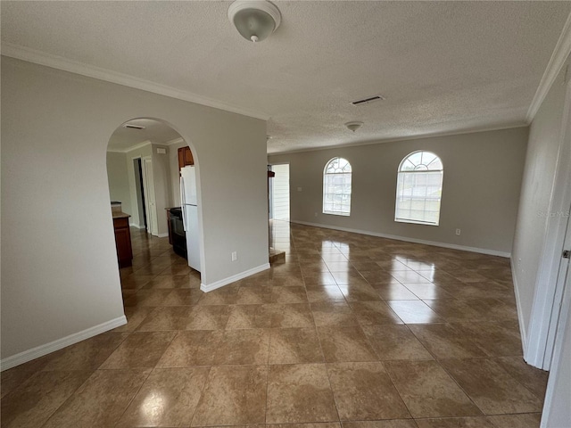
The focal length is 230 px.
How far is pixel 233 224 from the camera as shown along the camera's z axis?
3.19 metres

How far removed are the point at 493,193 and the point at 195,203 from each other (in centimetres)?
535

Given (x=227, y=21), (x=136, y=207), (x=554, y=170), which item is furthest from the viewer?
(x=136, y=207)

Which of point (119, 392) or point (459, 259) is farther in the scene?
point (459, 259)

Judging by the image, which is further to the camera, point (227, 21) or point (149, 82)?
point (149, 82)

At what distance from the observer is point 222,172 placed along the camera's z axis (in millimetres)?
2975

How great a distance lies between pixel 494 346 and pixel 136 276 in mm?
4351

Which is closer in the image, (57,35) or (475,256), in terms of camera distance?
(57,35)

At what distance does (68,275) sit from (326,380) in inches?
91.7

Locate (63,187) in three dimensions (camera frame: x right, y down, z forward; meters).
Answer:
(-1.86, -0.22, 1.92)

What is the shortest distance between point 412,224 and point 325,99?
403cm

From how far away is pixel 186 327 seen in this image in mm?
2281

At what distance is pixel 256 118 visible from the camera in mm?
3301

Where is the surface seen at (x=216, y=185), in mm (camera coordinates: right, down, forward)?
(-884, -371, 2926)

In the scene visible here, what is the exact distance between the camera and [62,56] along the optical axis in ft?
5.86

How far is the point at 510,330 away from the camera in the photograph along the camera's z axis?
2213 mm

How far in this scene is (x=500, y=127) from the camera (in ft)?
13.6

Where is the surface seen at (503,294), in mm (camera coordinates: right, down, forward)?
(2780, 1029, 2918)

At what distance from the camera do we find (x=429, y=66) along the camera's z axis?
1966 mm

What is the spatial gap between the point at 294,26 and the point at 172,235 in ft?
14.5

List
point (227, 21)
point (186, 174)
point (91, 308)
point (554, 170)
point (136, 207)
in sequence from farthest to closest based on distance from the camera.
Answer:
point (136, 207)
point (186, 174)
point (91, 308)
point (554, 170)
point (227, 21)

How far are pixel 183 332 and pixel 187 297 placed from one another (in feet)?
2.30

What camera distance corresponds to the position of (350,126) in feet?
12.5
